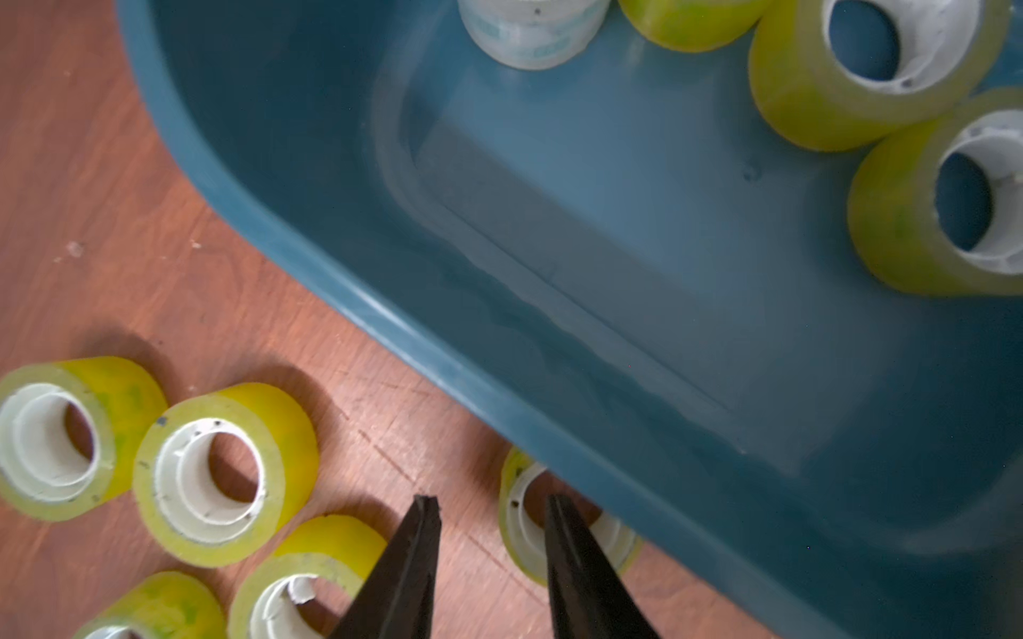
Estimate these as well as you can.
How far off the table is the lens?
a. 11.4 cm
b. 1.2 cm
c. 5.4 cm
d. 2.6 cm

a

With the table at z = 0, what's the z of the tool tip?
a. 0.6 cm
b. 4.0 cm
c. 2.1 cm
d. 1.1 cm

c

